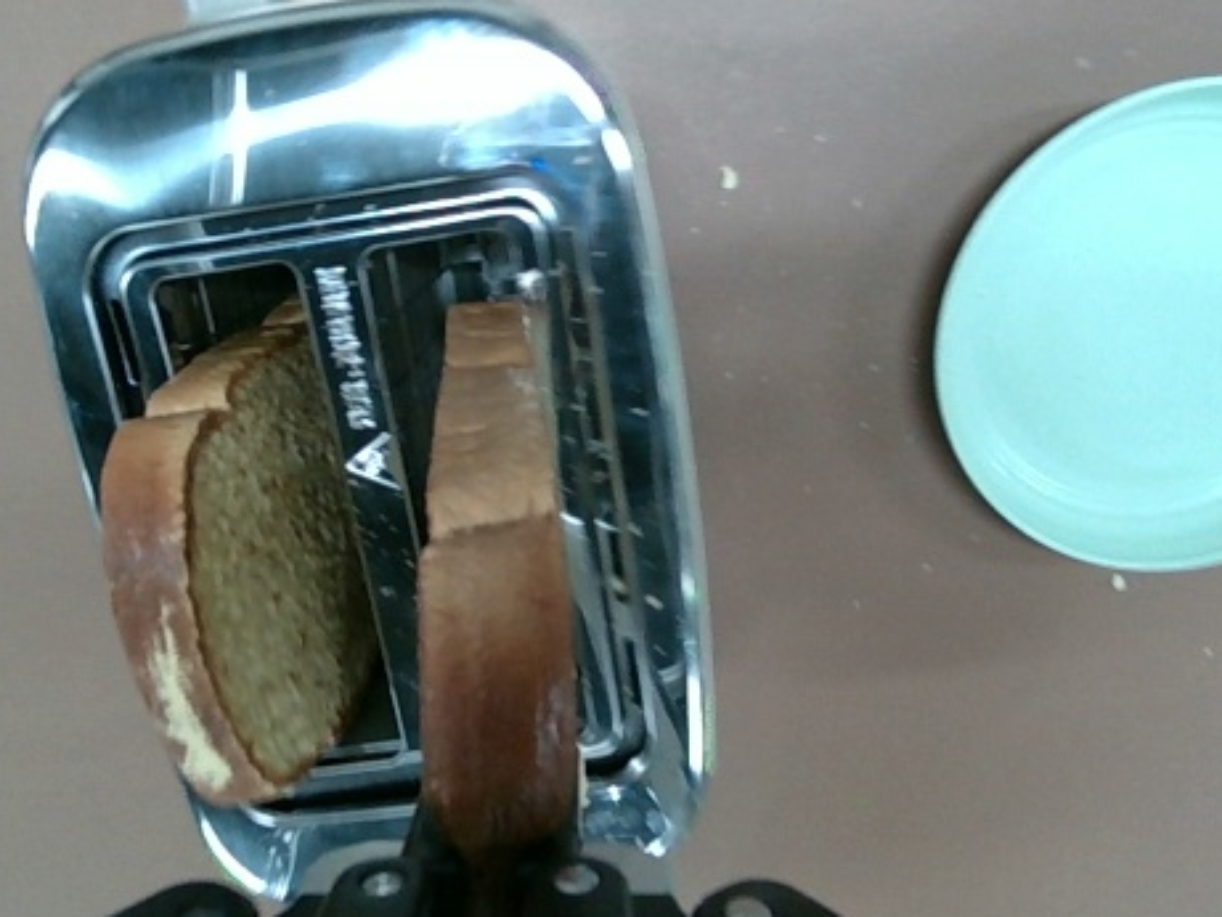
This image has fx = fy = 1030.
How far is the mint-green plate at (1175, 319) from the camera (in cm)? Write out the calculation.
True size ≈ 19.8 cm
Opposite edges: (1171, 86), (1171, 568)
Apparent size = 568 − 86 = 482 px
Distance = focal length × true size ÷ apparent size = 1030 × 19.8 ÷ 482 = 42.3 cm
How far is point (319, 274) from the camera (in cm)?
24.0
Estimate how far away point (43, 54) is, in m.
0.40
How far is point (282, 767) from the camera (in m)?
0.24
